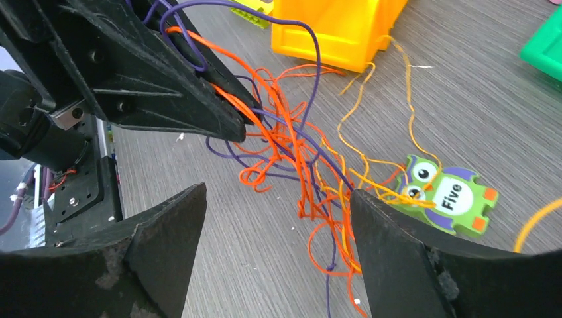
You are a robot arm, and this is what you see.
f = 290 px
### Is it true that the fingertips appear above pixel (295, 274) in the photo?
Yes

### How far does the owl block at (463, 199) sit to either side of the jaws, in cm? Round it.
Right: 14 centimetres

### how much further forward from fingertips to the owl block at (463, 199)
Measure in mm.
About 32 millimetres

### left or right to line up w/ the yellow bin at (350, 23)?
Right

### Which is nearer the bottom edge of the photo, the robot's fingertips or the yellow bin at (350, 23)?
The robot's fingertips

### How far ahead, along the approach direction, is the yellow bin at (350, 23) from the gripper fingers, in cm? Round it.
About 28 centimetres

